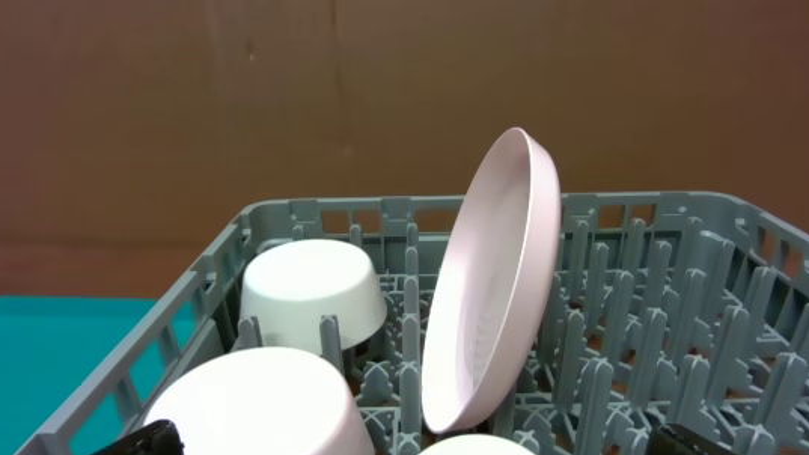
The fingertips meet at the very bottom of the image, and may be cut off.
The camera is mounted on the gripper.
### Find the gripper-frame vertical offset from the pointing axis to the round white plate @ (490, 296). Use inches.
Go 3.4 in down.

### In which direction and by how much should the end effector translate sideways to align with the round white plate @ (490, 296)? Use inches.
About 2.0 in right.

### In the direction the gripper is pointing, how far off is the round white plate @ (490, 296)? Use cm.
23.0 cm or so.

